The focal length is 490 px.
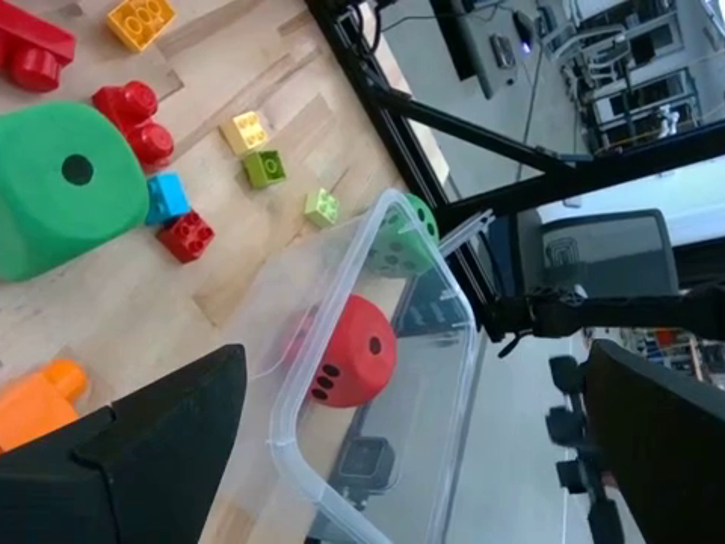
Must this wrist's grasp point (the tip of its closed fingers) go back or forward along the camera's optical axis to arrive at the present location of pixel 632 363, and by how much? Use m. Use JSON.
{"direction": "back", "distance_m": 0.019}

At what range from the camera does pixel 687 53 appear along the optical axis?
464.5 centimetres

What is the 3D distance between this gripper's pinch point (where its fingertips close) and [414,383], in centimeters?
39.8

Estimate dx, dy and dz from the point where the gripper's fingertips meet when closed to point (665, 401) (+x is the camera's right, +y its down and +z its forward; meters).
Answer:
(0.037, 0.001, -0.032)

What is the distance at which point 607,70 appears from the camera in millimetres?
5018

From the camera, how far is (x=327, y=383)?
1.458ft

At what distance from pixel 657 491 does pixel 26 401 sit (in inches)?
11.69

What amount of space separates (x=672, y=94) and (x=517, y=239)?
4.000 meters

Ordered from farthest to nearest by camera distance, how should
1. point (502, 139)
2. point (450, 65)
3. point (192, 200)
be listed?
point (450, 65) > point (502, 139) > point (192, 200)

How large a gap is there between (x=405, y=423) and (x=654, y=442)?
1.361 feet

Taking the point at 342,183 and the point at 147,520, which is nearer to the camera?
the point at 147,520

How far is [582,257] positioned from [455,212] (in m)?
1.801

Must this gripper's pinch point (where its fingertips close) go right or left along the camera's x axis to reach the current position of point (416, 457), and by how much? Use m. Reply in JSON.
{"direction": "right", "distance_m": 0.037}

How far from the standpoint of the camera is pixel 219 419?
92 mm

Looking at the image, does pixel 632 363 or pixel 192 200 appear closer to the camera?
pixel 632 363

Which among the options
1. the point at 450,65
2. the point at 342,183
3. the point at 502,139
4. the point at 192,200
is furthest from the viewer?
the point at 450,65

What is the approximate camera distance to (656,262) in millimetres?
2135

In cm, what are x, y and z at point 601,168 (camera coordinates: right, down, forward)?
(32.1, -13.9, 65.0)

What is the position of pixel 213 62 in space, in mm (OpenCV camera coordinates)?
(-145, -203, 477)

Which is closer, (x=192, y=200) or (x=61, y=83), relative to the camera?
(x=61, y=83)

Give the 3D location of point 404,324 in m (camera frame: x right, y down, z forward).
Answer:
(0.044, 0.056, 0.521)

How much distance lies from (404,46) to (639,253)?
170.3 centimetres

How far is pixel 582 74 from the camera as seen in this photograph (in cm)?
511.5

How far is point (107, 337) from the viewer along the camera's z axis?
0.337 metres

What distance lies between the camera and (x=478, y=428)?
2440 millimetres

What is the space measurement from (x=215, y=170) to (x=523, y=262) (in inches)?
73.20

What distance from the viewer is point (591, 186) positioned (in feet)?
2.193
